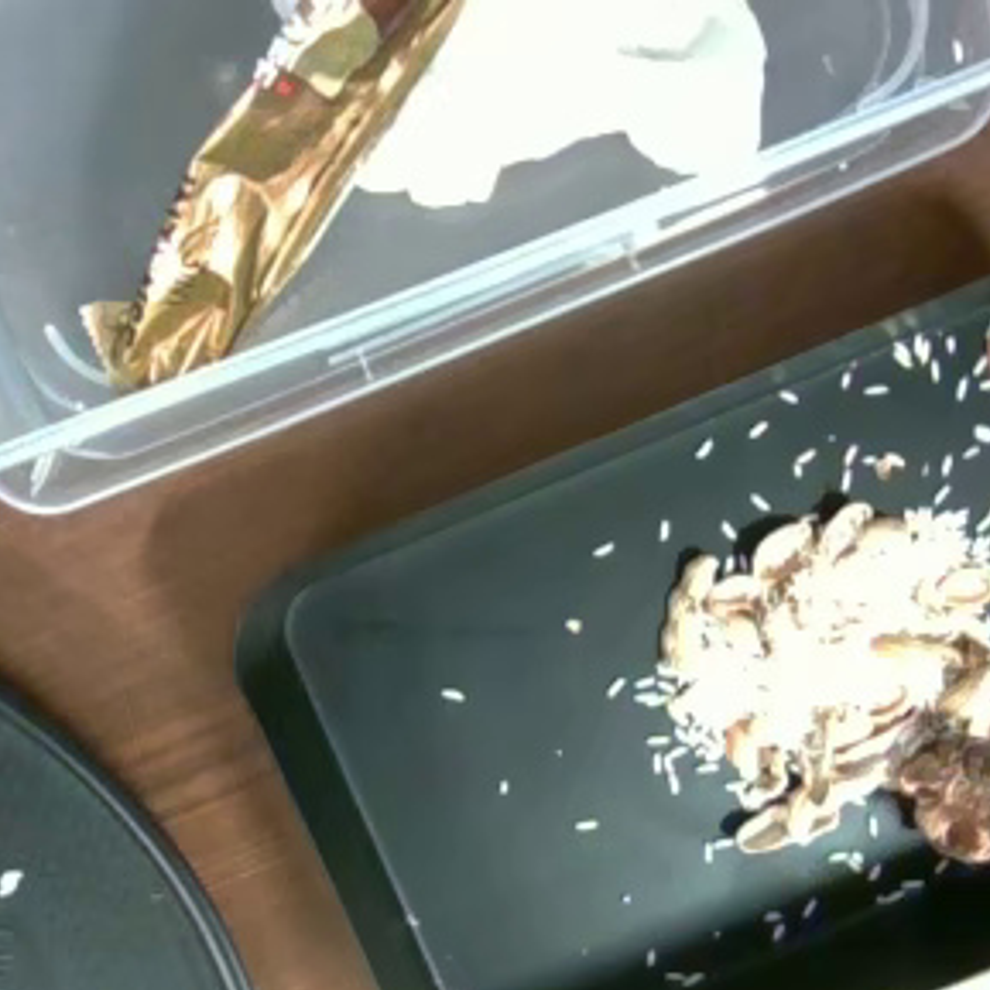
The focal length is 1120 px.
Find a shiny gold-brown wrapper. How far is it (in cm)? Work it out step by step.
Location: (255, 214)
Endpoints: (208, 137), (328, 222)
Size in the image = √((328 − 208)² + (222 − 137)²) = 147 px
Real size ≈ 3.8 cm
Depth = focal length × real size / size in the image = 1120 × 3.8 / 147 = 29.0 cm
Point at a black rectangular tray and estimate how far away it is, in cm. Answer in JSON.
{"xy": [453, 755], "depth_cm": 34.9}
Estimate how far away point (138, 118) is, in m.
0.322
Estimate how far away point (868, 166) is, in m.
0.326
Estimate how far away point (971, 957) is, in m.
0.328
